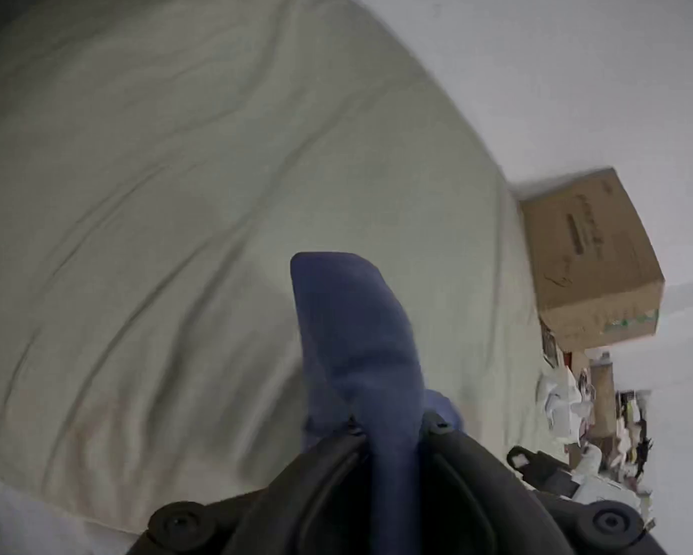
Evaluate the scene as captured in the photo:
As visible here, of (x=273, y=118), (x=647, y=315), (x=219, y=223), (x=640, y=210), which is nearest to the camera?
(x=219, y=223)

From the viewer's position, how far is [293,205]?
320 mm

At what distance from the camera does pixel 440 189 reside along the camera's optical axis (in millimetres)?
615

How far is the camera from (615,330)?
0.781 m

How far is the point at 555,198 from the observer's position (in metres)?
0.994

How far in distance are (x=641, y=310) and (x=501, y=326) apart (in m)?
0.652

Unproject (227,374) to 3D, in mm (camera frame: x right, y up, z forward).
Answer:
(-104, -80, 224)

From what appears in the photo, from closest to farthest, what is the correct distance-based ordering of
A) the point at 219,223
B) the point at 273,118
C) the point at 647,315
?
the point at 219,223 → the point at 273,118 → the point at 647,315

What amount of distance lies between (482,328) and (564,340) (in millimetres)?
726

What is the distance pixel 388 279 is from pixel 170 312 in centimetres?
28.2

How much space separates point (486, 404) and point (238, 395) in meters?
0.517

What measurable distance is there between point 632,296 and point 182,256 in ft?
3.751

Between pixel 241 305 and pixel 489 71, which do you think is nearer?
pixel 241 305

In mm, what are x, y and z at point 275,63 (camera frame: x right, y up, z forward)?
(-121, 322, 351)

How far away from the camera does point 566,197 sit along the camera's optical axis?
0.950 meters

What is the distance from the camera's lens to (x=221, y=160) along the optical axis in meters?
0.268

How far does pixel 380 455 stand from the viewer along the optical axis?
3.10 inches

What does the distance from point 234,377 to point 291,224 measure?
17.0 centimetres

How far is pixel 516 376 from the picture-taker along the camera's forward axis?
67.1 cm

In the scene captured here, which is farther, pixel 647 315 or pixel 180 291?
pixel 647 315

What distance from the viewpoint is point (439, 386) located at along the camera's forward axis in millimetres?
415

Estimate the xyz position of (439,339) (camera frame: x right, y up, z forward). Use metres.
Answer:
(0.154, -0.104, 0.450)

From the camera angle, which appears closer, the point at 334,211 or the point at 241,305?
the point at 241,305
